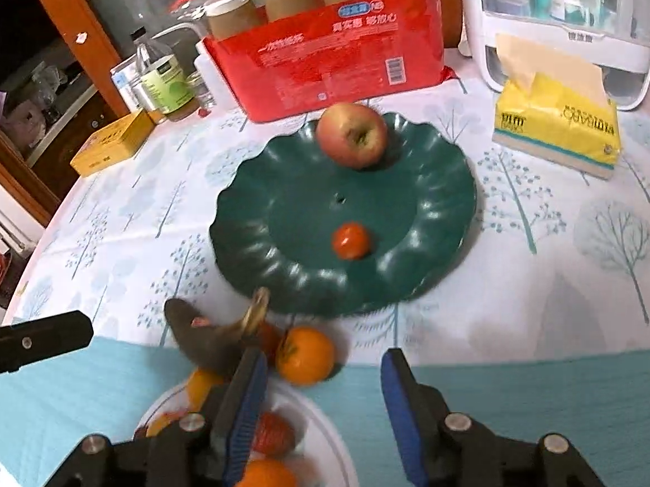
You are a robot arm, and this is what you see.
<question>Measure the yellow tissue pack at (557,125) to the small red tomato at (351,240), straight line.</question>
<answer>The distance is about 23 cm.</answer>
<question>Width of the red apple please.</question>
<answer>Roughly 7 cm.</answer>
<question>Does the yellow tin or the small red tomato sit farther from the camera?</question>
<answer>The yellow tin is farther.</answer>
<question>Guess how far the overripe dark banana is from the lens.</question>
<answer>21 cm, roughly.</answer>
